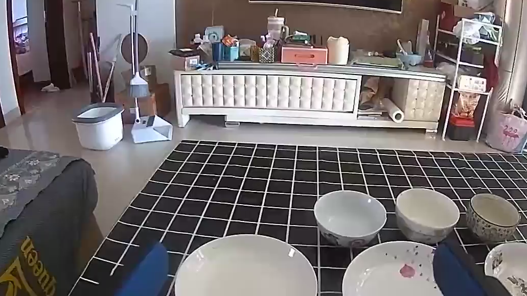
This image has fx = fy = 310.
1. If the bucket at (97, 126) were knocked straight sideways toward the closer of the photo's left and right edges, which edge would it head for, left or right?
left
2. To push the bucket at (97, 126) off the nearer of the photo's left and right edges, which side of it do I poke, right or left?
right
